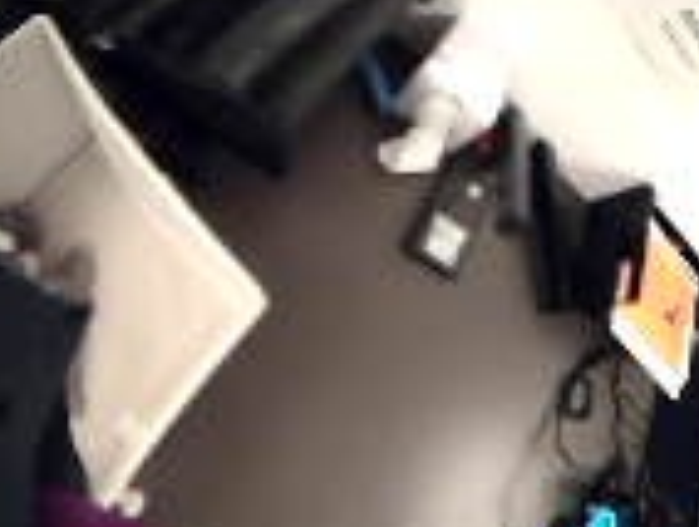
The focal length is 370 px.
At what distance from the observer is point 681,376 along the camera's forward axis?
513mm

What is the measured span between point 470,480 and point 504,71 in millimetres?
589

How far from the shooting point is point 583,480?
1.710 ft

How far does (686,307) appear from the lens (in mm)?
550

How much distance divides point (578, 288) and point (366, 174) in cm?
40.7

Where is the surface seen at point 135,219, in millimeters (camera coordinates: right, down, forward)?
(-232, -46, 387)

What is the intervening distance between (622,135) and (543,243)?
0.227 m

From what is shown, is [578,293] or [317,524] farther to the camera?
[578,293]

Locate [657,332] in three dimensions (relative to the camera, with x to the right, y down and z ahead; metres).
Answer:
(0.538, 0.130, 0.504)

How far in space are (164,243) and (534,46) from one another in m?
0.524

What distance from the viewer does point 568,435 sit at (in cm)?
53.3

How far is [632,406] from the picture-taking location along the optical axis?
0.588 meters

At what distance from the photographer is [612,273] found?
498 mm

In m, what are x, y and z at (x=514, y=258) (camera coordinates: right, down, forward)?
(0.258, -0.008, 0.550)

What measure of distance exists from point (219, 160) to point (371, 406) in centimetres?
34.6

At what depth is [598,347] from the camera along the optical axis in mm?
579

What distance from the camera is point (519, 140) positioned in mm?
431

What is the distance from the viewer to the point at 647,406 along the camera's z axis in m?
0.601

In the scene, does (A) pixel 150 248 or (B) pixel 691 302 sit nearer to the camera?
(A) pixel 150 248

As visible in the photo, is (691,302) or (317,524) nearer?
(317,524)

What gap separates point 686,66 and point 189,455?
751 mm
